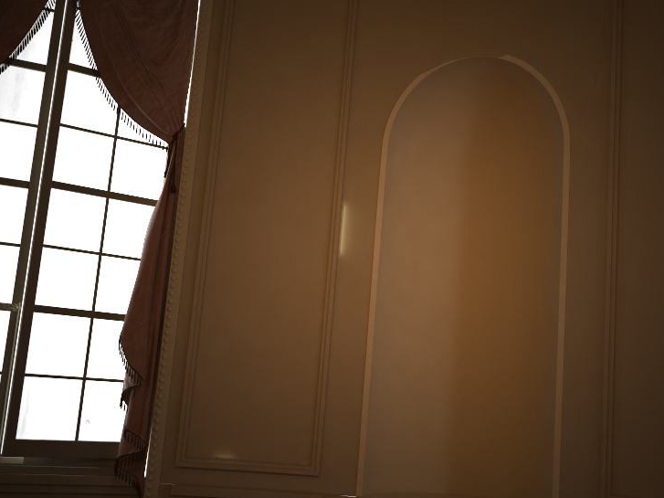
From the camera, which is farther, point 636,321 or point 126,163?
point 126,163

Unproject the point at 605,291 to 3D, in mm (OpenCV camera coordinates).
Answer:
(1275, 196, 3708)

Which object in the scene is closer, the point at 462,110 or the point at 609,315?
the point at 609,315

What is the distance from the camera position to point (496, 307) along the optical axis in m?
4.35

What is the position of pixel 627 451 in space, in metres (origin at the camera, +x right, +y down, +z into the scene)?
(1.32, 0.90, 3.53)

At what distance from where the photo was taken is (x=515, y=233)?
436 centimetres

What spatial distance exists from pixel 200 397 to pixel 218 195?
1.03 metres

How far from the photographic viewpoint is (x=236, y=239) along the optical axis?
4.17 meters

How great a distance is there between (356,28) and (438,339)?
1729mm

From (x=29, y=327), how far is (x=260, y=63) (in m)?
1.76

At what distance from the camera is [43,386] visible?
402 centimetres

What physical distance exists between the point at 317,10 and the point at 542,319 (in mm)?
2027

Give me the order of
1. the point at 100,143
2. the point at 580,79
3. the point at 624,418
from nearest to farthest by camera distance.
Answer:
the point at 624,418, the point at 580,79, the point at 100,143

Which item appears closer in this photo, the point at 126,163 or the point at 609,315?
the point at 609,315

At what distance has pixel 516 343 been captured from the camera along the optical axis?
424 centimetres

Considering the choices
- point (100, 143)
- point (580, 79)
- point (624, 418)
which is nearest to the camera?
point (624, 418)

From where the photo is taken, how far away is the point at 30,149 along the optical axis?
13.9ft

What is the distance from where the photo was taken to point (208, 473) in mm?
3974

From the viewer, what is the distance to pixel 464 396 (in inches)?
170

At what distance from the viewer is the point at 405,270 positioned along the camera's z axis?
434cm

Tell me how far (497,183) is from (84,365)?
238cm

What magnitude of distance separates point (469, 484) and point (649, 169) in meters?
1.86

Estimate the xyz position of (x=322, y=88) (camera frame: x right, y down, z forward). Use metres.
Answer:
(-0.05, -0.85, 4.30)
